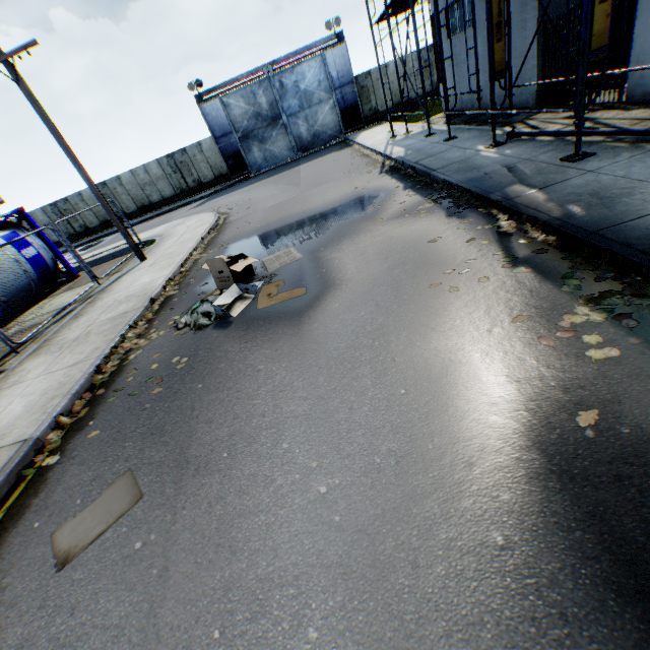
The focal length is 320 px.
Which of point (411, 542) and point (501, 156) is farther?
point (501, 156)

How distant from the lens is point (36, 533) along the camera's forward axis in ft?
10.9

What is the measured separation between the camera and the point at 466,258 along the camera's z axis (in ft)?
16.0

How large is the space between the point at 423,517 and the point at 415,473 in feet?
1.06

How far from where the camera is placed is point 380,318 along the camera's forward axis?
4375 mm

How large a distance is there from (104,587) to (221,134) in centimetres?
2902

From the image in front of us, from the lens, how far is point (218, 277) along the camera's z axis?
682 cm

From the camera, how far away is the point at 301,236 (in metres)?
8.62

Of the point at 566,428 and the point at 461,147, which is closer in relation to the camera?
the point at 566,428

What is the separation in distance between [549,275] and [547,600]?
3369 millimetres

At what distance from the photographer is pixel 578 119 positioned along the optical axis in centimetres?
574

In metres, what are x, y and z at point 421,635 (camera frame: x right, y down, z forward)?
(0.54, 1.72, 1.80)

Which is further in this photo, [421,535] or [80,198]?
[80,198]

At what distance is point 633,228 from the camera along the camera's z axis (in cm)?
380

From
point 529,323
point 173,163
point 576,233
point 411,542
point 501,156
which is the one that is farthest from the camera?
point 173,163

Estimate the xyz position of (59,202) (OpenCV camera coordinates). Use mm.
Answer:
(-22307, -10279, 27297)

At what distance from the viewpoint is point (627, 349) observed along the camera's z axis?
2.79 m

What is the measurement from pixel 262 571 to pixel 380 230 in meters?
6.29

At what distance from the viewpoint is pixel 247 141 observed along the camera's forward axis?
84.6 feet

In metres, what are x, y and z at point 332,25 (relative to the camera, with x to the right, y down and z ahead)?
(0.53, -20.78, 22.58)

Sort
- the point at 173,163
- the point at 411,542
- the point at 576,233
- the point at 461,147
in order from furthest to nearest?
the point at 173,163 > the point at 461,147 > the point at 576,233 > the point at 411,542

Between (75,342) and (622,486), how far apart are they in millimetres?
8878

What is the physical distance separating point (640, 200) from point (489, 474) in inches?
173
